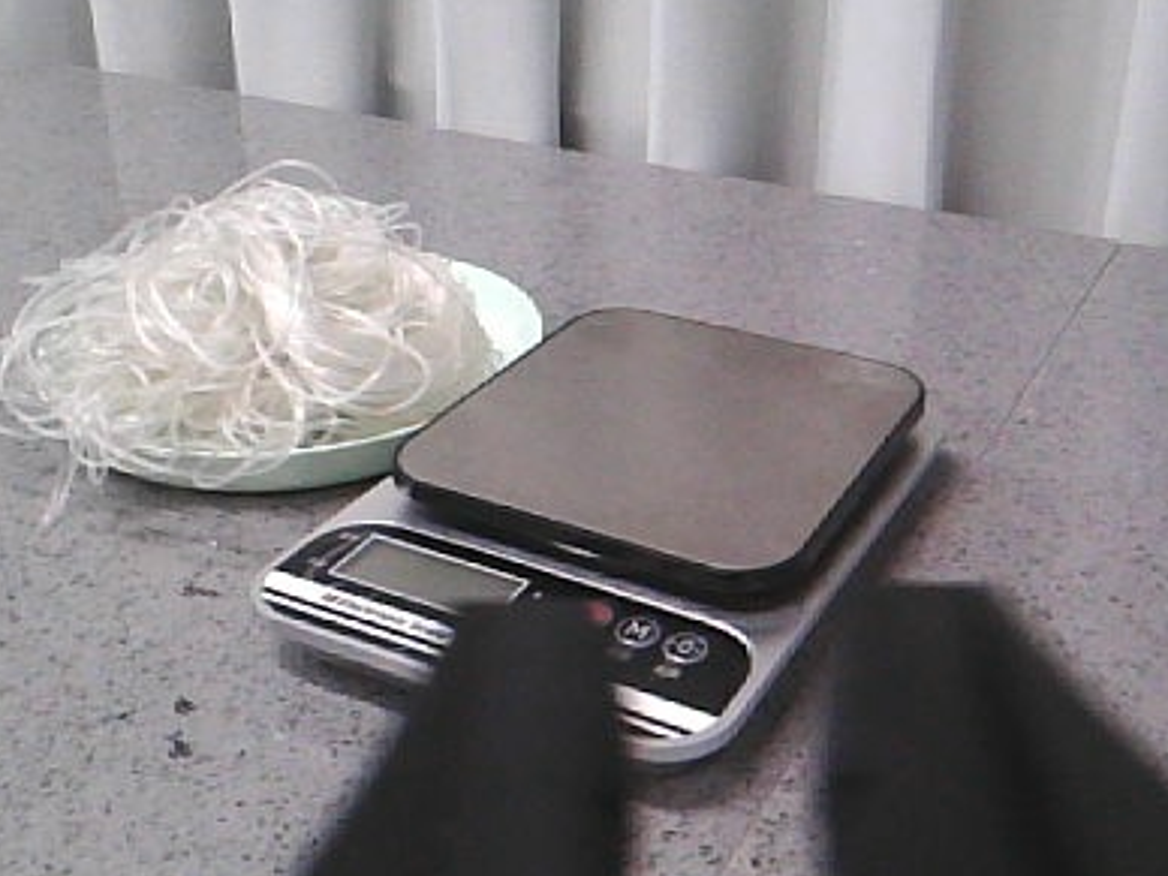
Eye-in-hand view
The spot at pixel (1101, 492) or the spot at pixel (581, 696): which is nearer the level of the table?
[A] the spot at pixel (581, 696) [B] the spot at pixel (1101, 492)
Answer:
[B] the spot at pixel (1101, 492)
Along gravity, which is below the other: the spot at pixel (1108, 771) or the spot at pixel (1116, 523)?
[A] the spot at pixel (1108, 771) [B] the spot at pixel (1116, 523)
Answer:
[B] the spot at pixel (1116, 523)
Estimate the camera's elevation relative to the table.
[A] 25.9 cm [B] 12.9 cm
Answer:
[A] 25.9 cm
